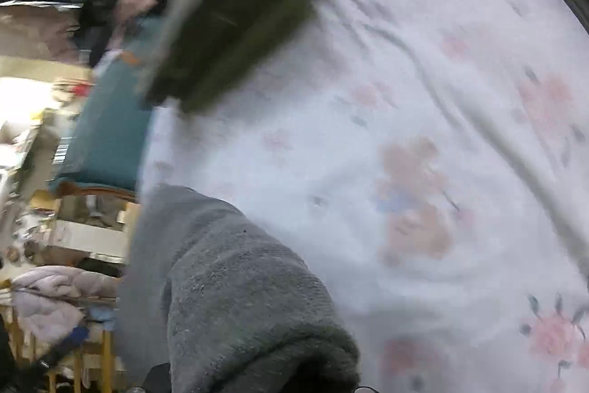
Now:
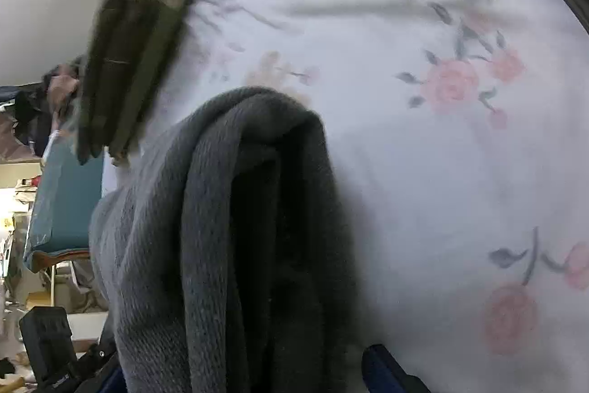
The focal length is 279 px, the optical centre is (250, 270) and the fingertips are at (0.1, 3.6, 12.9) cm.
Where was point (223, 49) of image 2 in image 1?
[365, 81]
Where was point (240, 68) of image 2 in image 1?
[384, 127]
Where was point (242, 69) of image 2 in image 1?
[386, 130]
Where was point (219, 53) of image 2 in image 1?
[358, 81]
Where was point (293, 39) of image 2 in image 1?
[462, 152]
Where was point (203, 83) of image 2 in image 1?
[325, 100]
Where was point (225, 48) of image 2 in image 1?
[368, 82]
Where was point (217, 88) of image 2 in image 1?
[341, 123]
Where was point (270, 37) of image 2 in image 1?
[434, 122]
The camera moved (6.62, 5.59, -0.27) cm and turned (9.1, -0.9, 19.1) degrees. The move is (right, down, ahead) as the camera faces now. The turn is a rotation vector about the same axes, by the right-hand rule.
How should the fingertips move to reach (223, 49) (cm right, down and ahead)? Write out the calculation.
Same point in image 1: (365, 81)
Lens distortion: too large to triangulate
Depth ≈ 18.7 cm
Right of the camera ≈ -2.4 cm
Down from the camera ≈ -19.5 cm
Offset = (right, down, depth) − fingertips = (-2.4, -19.5, 18.7) − (0.1, 3.6, 12.9) = (-2.5, -23.1, 5.8) cm
Between the fingers? no
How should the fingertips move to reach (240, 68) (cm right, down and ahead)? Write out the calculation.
Same point in image 1: (384, 127)
Lens distortion: too large to triangulate
Depth ≈ 16.7 cm
Right of the camera ≈ -0.7 cm
Down from the camera ≈ -15.0 cm
Offset = (right, down, depth) − fingertips = (-0.7, -15.0, 16.7) − (0.1, 3.6, 12.9) = (-0.8, -18.6, 3.8) cm
Between the fingers? no
